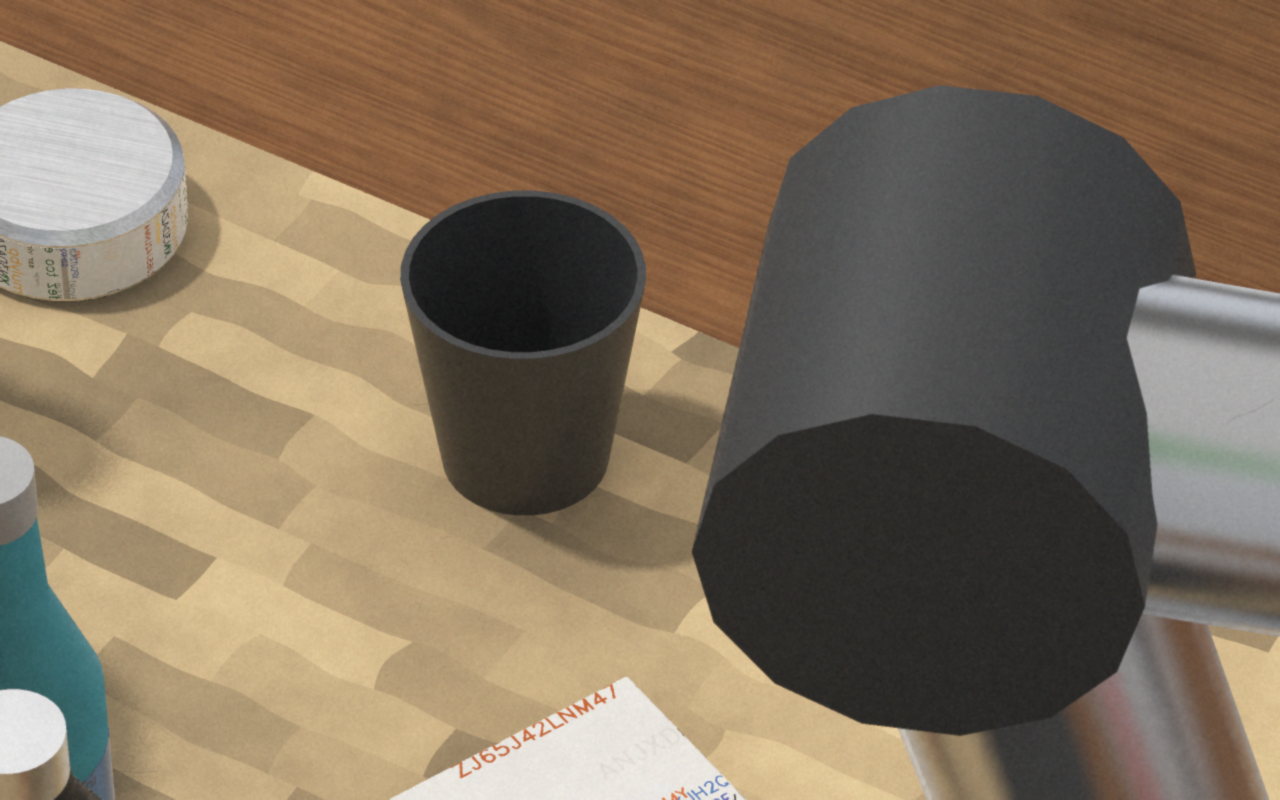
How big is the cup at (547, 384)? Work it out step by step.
Actual size ≈ 11.1 cm
Opposite edges: (504, 192), (575, 502)
Apparent size = √((575 - 504)² + (502 - 192)²) = 318 px
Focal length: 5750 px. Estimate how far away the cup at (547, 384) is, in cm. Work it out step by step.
Distance = focal length × actual size / apparent size = 5750 × 11.1 / 318 = 200.7 cm
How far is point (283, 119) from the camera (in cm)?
321.9
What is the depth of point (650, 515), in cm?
200.6
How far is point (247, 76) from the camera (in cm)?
324.5
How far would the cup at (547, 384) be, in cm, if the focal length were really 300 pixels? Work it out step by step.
Distance = focal length × actual size / apparent size = 300 × 11.1 / 318 = 10.5 cm
